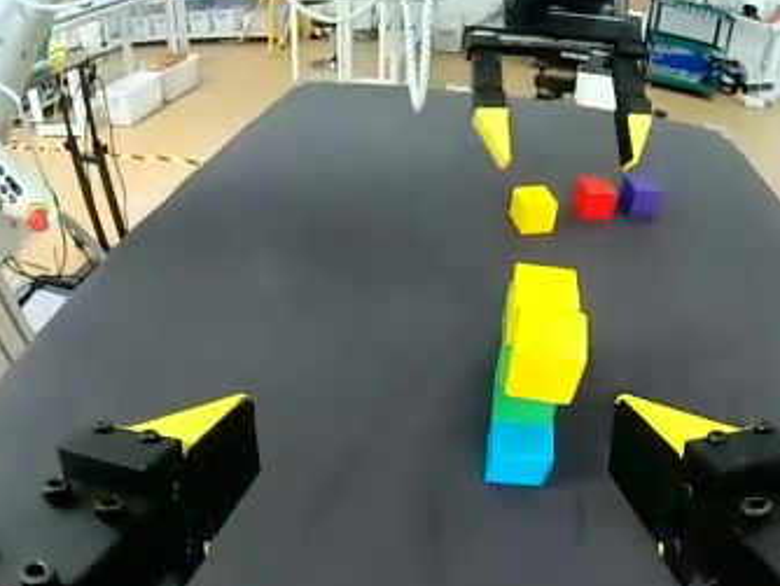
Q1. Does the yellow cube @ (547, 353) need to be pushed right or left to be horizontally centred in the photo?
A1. left

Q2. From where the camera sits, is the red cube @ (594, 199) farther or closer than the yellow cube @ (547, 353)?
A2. farther

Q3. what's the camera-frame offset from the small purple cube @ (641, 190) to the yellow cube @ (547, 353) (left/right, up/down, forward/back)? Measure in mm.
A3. 142mm left, 89mm down and 255mm back

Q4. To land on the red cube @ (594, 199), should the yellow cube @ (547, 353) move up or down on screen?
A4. up

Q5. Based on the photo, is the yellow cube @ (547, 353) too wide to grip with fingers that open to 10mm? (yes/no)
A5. yes

